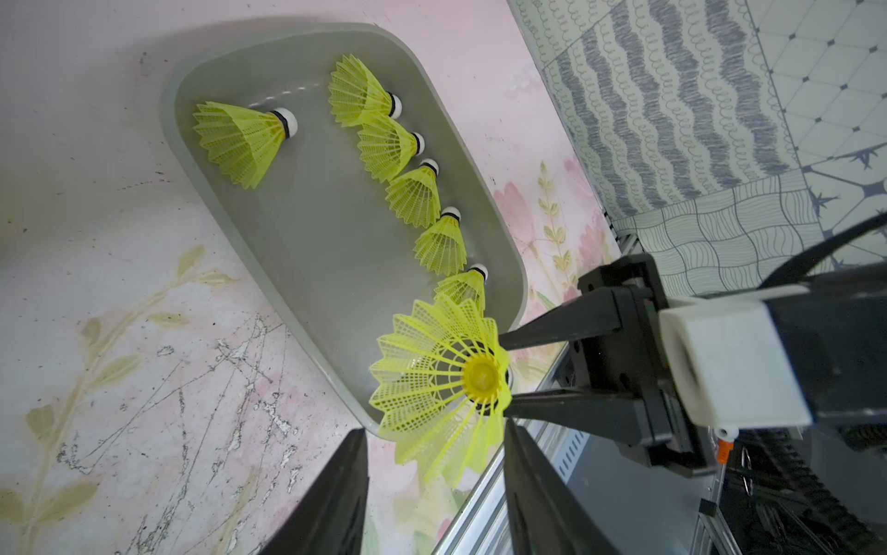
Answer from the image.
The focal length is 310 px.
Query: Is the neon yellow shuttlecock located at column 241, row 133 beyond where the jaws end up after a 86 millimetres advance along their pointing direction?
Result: Yes.
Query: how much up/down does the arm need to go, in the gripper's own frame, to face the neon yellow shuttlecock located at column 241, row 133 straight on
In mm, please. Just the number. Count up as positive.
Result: +67
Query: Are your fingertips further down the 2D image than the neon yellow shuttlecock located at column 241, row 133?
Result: Yes.
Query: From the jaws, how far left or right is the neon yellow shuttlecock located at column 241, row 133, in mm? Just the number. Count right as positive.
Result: -151
